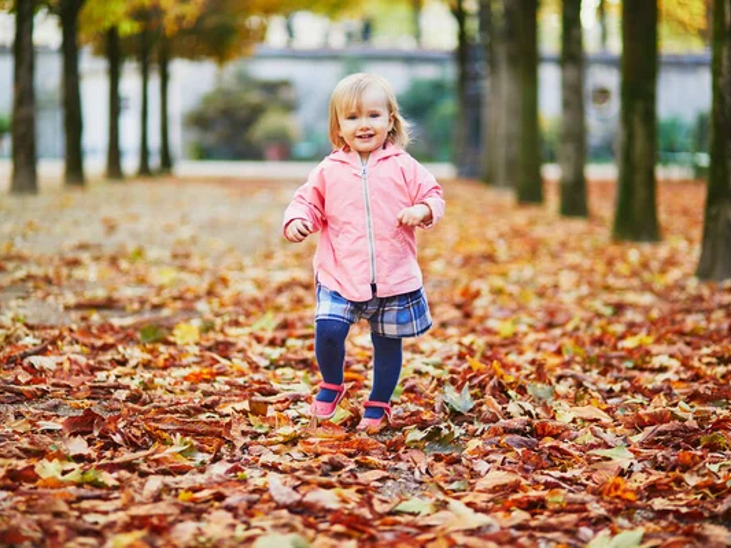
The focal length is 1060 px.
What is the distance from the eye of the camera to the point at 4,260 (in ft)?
31.7

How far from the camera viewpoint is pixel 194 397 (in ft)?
16.4

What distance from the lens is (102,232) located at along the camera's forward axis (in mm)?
13110

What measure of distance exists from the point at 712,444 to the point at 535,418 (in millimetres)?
787

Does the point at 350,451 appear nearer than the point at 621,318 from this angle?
Yes

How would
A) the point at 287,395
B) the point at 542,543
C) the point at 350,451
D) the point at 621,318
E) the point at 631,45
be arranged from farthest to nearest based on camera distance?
the point at 631,45, the point at 621,318, the point at 287,395, the point at 350,451, the point at 542,543

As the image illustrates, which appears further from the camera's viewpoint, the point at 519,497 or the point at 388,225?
the point at 388,225

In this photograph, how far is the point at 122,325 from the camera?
6.87 meters

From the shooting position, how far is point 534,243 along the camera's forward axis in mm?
12911

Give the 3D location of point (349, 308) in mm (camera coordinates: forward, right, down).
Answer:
(4386, -68, 144)

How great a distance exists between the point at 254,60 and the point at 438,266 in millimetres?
37122

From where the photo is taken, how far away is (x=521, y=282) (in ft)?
31.7

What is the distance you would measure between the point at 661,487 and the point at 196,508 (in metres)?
1.62

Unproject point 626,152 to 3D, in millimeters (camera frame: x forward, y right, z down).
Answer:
(12562, 3069, -1430)

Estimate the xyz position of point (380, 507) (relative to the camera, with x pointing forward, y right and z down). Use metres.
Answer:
(3.47, 0.05, 0.76)

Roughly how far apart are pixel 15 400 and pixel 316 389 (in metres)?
1.43

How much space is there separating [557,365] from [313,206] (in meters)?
2.18

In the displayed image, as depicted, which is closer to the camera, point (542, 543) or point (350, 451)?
point (542, 543)

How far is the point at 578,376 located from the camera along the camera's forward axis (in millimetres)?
5652

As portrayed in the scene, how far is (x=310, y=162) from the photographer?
4464 centimetres

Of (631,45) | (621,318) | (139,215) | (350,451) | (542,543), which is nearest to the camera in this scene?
(542,543)

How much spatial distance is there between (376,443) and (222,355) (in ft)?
6.65

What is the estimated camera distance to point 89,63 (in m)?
48.7
